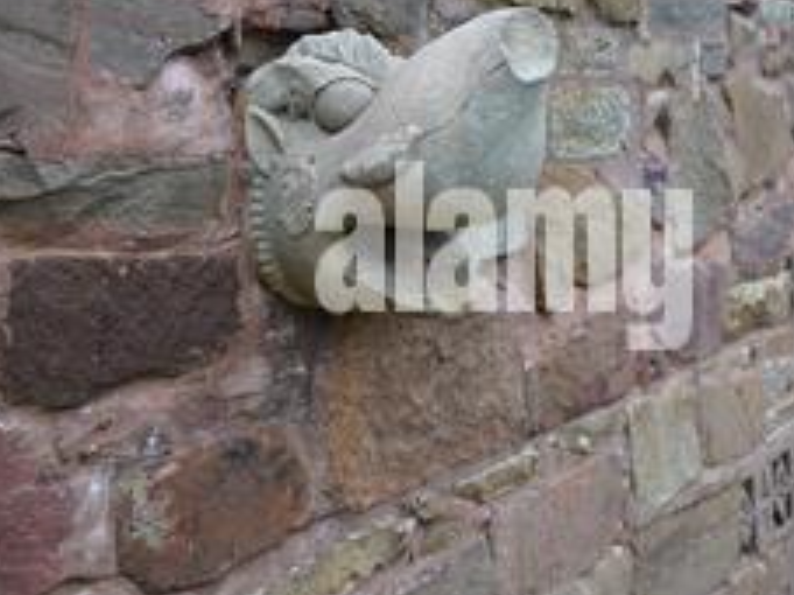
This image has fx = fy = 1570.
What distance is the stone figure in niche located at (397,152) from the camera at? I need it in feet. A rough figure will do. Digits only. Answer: 7
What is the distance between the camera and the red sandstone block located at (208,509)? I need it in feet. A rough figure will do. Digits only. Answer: 8
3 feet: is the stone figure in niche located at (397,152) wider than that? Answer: no
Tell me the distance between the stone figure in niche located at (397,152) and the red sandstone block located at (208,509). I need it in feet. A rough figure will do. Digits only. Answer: 2
